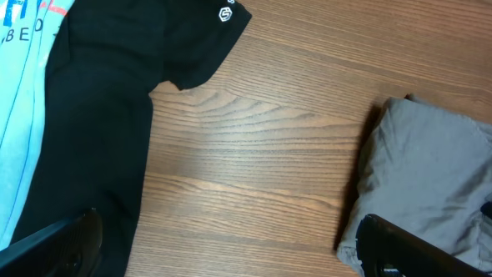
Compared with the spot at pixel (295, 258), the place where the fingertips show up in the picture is higher.
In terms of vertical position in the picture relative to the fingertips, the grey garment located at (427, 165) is further up.
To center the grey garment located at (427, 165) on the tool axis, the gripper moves 30.0 cm to the right and 16.1 cm down.
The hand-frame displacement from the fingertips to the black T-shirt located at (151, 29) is 10.1 cm to the left, 3.3 cm up and 29.0 cm forward.
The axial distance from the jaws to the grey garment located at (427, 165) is 27.3 cm.
